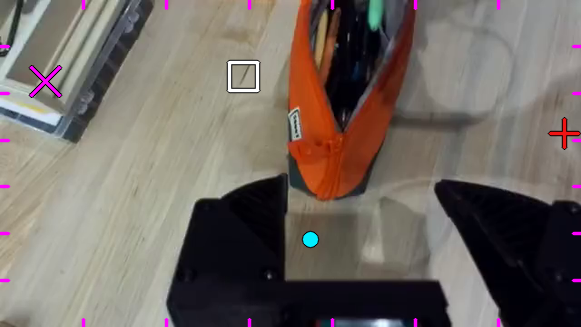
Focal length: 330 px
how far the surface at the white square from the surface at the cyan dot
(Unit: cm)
about 19.4 cm
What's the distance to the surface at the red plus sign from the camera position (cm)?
about 35.6 cm
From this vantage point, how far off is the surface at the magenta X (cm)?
about 30.8 cm
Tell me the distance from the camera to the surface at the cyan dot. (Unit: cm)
about 32.9 cm
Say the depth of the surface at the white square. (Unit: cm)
about 37.4 cm
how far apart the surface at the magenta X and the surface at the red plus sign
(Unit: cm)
about 52.9 cm
